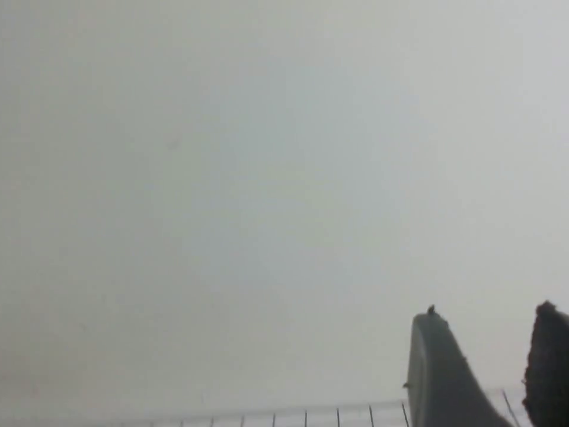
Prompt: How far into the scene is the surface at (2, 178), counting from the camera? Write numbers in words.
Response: Twenty-five inches.

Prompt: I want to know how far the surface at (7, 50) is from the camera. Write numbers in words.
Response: Twenty-three inches.

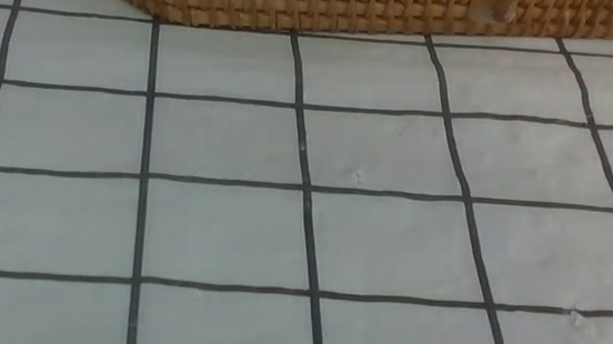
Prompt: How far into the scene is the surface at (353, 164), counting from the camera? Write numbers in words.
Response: Twelve inches.

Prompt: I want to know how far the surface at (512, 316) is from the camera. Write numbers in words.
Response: Eleven inches.

